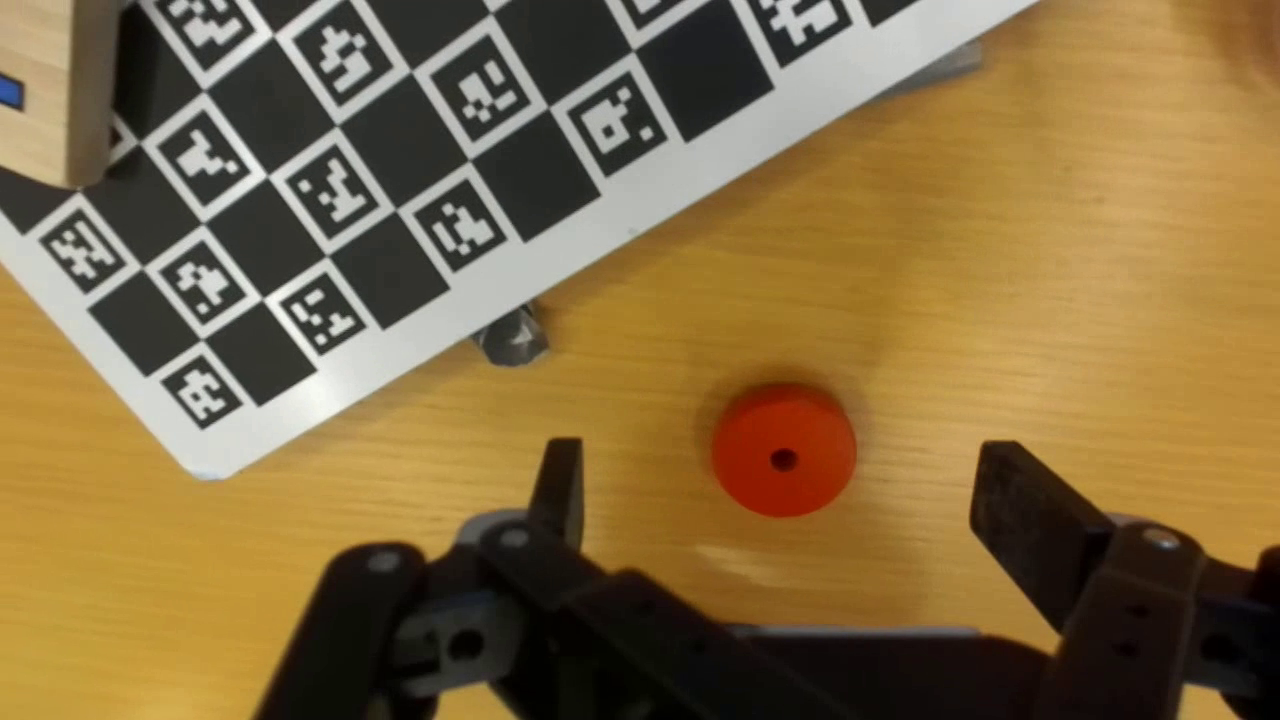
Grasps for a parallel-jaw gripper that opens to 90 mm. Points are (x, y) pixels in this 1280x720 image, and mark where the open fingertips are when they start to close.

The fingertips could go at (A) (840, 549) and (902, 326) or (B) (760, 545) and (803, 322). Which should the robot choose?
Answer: B

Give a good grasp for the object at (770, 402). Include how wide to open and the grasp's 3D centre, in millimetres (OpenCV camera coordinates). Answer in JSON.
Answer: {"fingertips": [[672, 465], [894, 419]], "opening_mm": 60, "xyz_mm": [37, 21, 195]}

